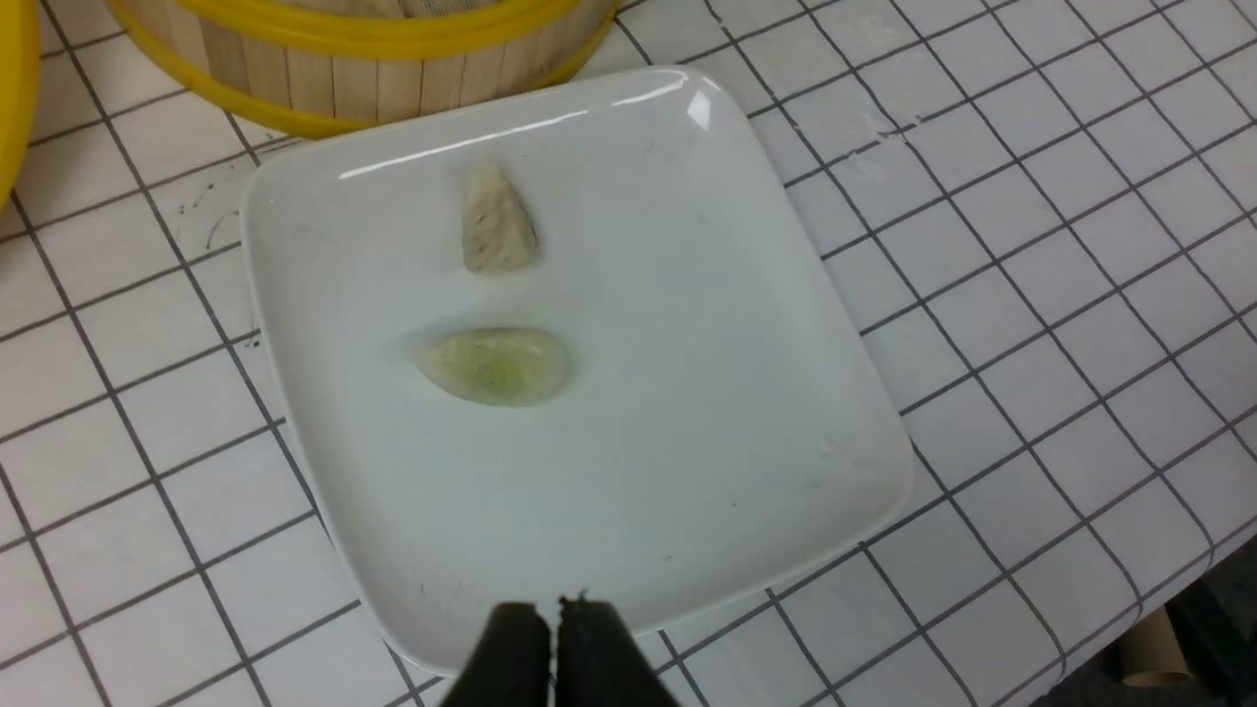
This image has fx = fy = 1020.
Query: Quick check: the pale green dumpling at (497, 367) wider than 5.9 centimeters?
Result: Nope.
Query: How far does the camera sit from the pale green dumpling at (497, 367) in centimeters?
Result: About 40.3 centimeters.
Query: Measure the pale green dumpling at (497, 367) for me, longest side. (Unit: centimeters)
Result: About 5.9 centimeters.
